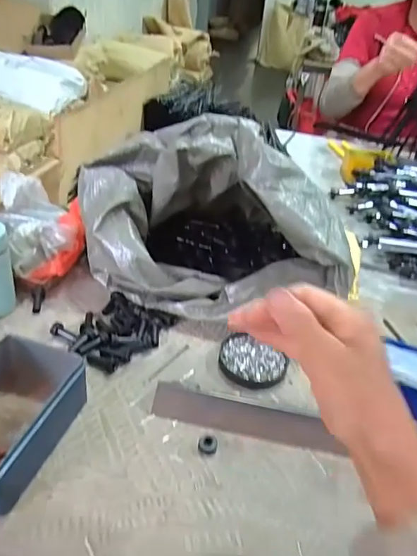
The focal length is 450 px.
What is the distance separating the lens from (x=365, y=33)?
1.511 metres

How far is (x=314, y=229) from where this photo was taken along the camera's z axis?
0.547 m

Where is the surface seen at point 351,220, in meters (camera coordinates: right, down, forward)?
(0.305, -0.123, 0.965)

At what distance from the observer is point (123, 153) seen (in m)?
0.605

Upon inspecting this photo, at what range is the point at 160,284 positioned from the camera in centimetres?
59.1

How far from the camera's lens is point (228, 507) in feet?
1.340

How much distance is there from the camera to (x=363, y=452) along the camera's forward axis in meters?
0.266

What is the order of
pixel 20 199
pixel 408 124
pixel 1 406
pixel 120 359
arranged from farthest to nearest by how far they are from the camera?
pixel 408 124, pixel 20 199, pixel 120 359, pixel 1 406

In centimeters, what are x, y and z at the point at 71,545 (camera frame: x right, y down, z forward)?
(-11.3, 22.0, 36.4)

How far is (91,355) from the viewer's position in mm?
539

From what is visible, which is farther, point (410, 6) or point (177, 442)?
point (410, 6)

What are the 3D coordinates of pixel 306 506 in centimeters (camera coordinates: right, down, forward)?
(9.2, 21.4, 41.4)

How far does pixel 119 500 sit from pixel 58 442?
0.276 ft

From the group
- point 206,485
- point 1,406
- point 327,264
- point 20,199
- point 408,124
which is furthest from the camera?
point 408,124

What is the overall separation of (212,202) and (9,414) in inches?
17.62

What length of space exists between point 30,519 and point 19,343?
173 mm

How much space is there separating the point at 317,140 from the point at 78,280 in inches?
38.99

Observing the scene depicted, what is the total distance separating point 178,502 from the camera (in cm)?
40.5

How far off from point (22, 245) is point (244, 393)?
1.161 feet

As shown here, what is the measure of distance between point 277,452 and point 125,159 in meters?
0.418

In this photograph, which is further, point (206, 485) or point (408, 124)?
point (408, 124)

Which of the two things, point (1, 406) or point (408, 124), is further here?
point (408, 124)

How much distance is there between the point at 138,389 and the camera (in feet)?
1.667
